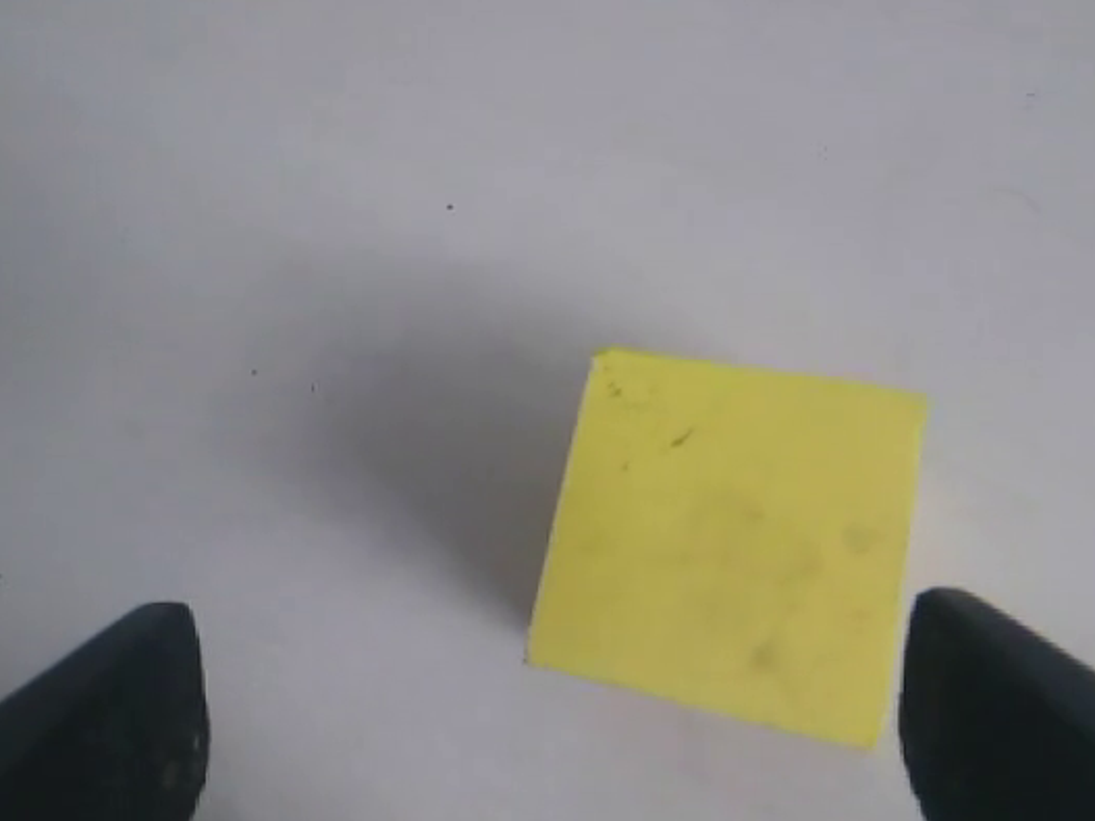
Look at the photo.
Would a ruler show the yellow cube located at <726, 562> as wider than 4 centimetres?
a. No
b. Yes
b
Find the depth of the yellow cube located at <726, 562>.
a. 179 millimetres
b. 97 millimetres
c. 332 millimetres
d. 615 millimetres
a
